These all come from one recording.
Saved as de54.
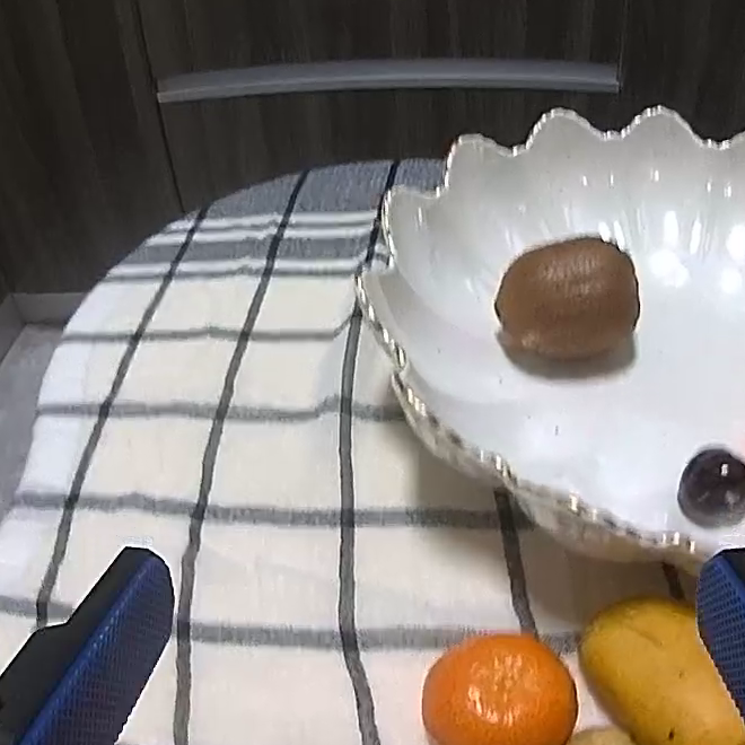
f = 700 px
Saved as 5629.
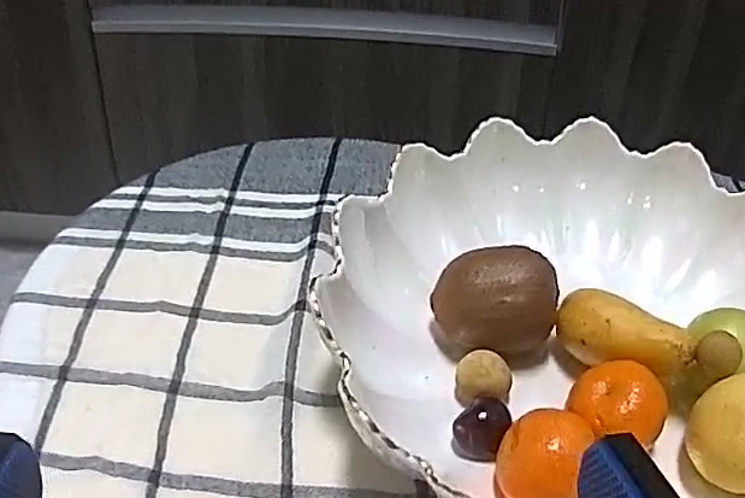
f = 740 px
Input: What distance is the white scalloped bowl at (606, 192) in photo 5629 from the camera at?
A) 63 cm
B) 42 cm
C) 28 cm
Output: B
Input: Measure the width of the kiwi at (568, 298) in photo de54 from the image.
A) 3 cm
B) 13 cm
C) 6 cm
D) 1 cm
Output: C
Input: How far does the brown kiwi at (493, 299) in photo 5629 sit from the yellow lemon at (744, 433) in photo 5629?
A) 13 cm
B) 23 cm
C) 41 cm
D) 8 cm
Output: A
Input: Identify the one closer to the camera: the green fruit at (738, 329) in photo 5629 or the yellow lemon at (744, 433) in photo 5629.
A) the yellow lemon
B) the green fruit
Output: A
